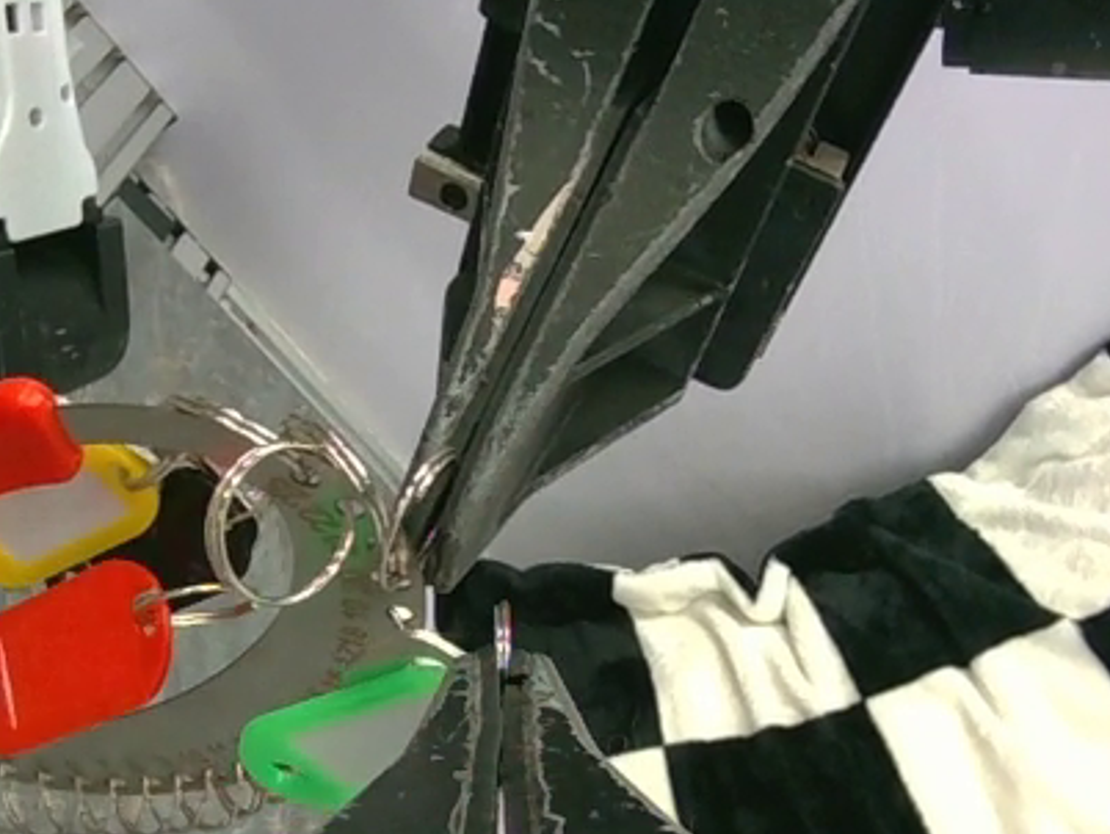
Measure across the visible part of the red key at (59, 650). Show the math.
Physical size ≈ 2.0 cm
Endpoints: (33, 597), (97, 725)
Size in pixels = √((97 - 33)² + (725 - 597)²) = 143 px
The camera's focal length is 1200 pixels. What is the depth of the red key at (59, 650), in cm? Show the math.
Depth = focal length · physical size / size in pixels = 1200 · 2.0 / 143 = 16.8 cm
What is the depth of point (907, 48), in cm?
19.7
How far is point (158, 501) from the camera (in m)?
0.165
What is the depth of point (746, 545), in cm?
87.2
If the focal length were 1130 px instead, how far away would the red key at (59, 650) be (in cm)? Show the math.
Depth = focal length · physical size / size in pixels = 1130 · 2.0 / 143 = 15.8 cm
